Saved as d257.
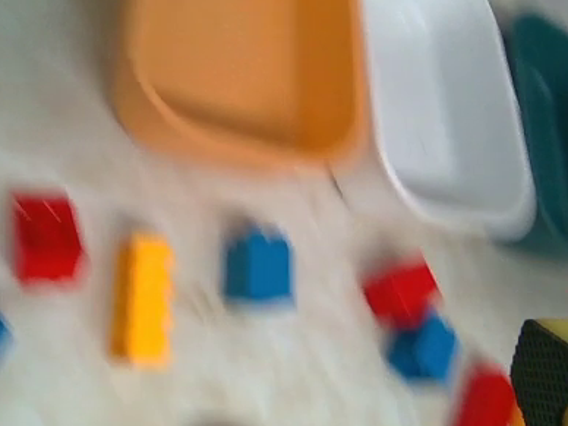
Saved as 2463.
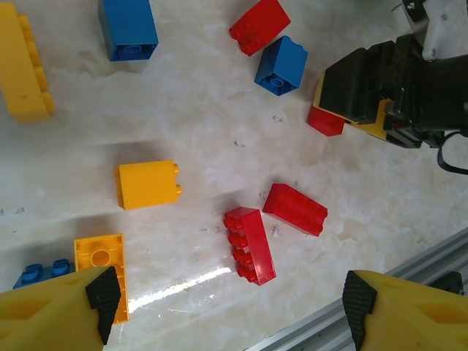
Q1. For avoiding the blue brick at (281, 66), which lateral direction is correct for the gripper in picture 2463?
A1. Left.

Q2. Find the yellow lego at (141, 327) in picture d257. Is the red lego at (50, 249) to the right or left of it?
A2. Left.

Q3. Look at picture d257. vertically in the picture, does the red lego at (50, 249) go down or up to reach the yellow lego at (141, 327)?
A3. Down.

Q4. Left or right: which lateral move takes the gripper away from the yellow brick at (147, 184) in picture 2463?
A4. Right.

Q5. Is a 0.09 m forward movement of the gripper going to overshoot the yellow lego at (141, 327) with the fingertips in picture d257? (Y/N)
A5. N.

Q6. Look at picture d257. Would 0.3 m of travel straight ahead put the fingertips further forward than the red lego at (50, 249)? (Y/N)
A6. Y.

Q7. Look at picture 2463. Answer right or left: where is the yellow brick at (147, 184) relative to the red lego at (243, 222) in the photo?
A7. Left.

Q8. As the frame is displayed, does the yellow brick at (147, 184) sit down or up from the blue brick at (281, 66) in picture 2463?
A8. Down.

